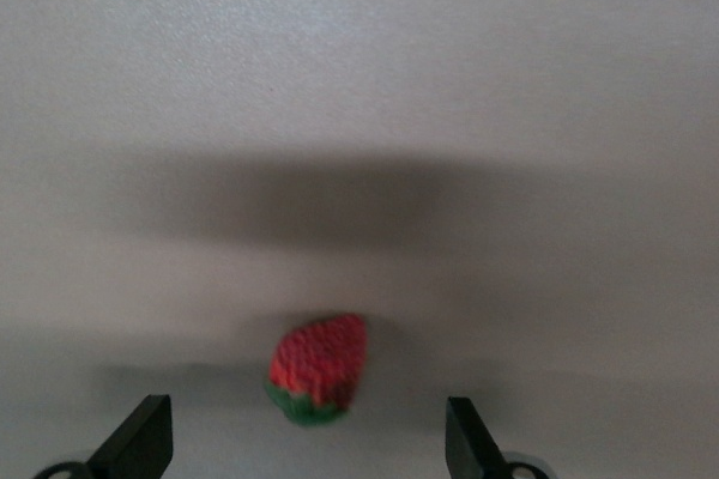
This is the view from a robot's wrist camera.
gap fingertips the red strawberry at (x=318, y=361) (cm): 3
